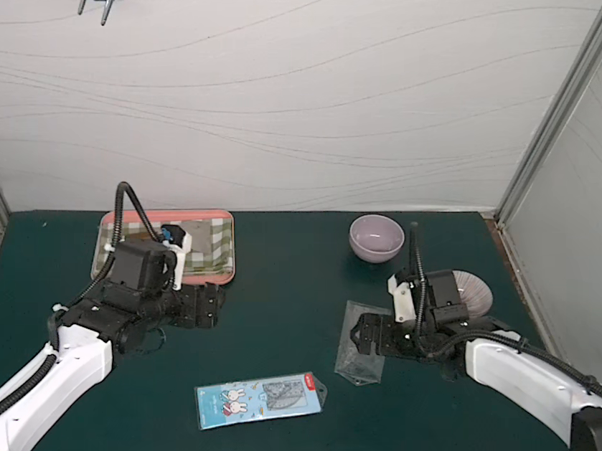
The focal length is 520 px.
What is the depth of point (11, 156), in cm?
113.2
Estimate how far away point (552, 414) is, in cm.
52.7
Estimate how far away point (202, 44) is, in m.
0.947
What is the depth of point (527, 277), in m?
1.184
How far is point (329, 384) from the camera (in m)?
0.961
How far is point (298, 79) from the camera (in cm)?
101.7
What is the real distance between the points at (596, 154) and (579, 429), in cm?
71.1
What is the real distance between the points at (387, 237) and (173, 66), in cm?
57.2
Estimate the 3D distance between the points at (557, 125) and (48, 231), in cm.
111.4
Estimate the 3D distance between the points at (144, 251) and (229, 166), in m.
0.556
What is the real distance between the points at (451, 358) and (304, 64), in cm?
60.8
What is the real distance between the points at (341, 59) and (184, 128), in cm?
34.2
